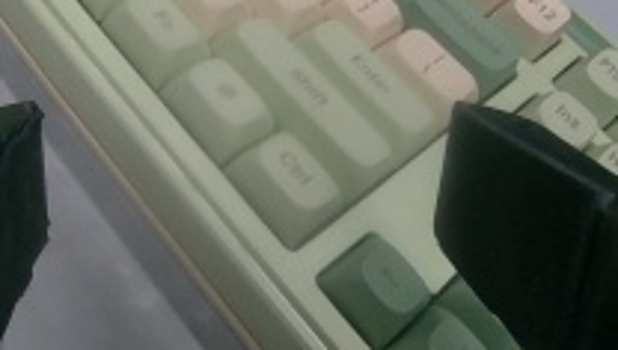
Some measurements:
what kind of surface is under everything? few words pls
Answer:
A plain grey surface
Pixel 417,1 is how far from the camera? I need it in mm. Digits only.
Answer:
184
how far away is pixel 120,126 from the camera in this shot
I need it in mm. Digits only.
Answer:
140
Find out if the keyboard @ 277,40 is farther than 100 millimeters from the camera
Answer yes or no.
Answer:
yes
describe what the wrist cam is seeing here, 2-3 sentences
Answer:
A pale green keyboard with green and peach keycaps runs diagonally across the view, showing keys such as Shift, Enter and Ctrl. Two dark gripper fingers come in from the left and right edges. A plain grey surface shows at the lower left, and the image is a bit blurry.
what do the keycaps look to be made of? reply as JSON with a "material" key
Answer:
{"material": "plastic"}
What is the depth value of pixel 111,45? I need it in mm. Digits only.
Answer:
146
